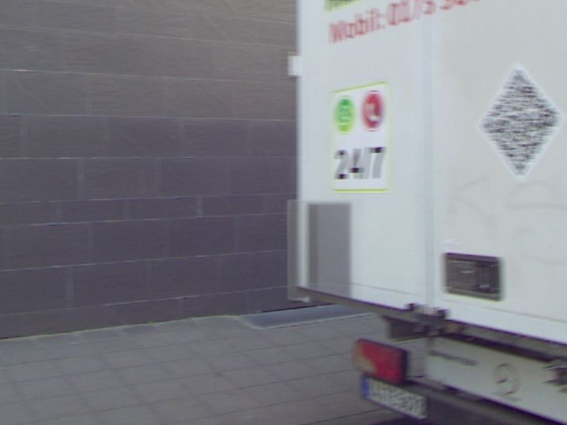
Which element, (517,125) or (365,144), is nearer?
(517,125)

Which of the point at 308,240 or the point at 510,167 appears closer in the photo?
the point at 510,167

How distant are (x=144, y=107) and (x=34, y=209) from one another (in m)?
1.07

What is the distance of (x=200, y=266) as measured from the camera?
20.6ft

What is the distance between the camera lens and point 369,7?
3444 millimetres

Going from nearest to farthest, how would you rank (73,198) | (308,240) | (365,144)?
(365,144), (308,240), (73,198)

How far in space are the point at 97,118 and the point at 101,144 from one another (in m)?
0.19

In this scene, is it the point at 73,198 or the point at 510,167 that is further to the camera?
the point at 73,198

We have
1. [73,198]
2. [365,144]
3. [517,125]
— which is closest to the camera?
[517,125]

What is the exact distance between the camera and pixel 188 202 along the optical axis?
6.11 metres

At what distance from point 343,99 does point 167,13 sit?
2716 millimetres

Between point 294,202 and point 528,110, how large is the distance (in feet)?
5.13

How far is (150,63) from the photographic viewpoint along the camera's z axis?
5857mm

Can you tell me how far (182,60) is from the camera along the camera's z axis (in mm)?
5993

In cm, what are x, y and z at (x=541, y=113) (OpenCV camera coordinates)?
(87, -32, 262)

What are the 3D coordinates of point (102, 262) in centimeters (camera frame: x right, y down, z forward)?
(-133, 35, 585)

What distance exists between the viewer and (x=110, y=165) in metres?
5.79

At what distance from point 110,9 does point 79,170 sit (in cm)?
116

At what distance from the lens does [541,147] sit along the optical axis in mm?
2611

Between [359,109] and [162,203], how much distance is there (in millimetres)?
2781

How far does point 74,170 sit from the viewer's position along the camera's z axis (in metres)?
5.67

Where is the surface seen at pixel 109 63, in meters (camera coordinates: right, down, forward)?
(-1.29, -1.06, 5.70)

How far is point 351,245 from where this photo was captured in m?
3.58
